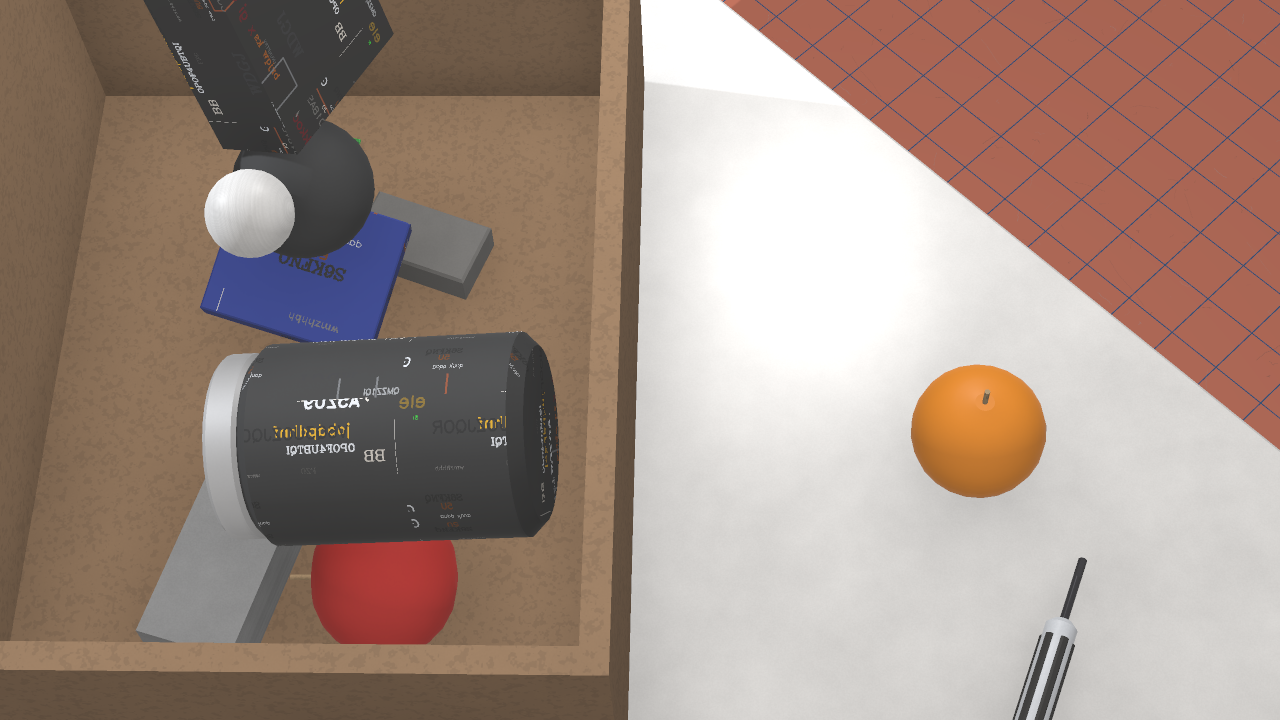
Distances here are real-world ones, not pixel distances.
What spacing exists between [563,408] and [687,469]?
0.069 metres

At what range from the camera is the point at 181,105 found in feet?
3.746

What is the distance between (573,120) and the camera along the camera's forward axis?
112.9 centimetres

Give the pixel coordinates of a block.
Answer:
(438, 246)

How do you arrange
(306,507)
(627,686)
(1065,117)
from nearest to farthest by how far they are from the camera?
(306,507)
(627,686)
(1065,117)

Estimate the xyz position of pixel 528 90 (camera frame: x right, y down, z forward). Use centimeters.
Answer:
(-5.9, -14.3, 113.4)

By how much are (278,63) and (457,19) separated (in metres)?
0.155

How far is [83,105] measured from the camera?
3.630ft

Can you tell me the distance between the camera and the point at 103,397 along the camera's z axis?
105.7 cm

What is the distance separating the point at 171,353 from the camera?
1068 millimetres

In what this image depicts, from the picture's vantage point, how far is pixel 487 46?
1.101 meters

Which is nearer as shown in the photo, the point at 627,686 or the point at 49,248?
the point at 627,686

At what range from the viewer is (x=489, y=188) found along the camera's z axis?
43.70 inches

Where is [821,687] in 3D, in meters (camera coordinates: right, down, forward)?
(0.083, 0.149, 0.975)

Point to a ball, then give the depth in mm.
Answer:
(249, 213), 941 mm

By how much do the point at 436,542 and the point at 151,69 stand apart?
0.336m

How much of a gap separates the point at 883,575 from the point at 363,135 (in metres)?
0.363

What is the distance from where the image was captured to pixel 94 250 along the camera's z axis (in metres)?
1.099

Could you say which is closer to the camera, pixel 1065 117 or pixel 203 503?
pixel 203 503
